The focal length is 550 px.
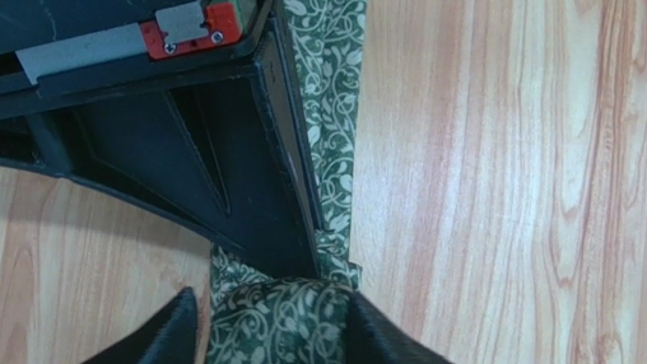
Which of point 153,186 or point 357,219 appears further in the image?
point 357,219

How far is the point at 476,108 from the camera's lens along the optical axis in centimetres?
20.7

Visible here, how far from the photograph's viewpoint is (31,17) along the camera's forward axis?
0.357 feet

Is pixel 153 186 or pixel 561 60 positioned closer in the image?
pixel 153 186

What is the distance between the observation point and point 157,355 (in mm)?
94

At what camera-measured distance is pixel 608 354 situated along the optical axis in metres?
0.195

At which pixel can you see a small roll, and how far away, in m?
(277,348), 0.145 m

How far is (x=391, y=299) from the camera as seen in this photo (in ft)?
0.629

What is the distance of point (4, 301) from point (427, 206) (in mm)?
153

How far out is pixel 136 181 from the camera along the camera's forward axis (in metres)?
0.153

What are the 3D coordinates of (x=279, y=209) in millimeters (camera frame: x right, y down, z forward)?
(-13, 8, 158)

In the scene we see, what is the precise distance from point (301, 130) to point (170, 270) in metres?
0.072

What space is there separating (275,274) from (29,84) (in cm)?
8.4

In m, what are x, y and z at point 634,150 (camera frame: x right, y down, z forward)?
(0.111, -0.011, 0.209)

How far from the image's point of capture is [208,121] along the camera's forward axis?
14.4 centimetres

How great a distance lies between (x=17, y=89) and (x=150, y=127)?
0.108ft

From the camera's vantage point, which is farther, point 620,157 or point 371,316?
point 620,157

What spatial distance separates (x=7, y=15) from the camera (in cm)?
10.9
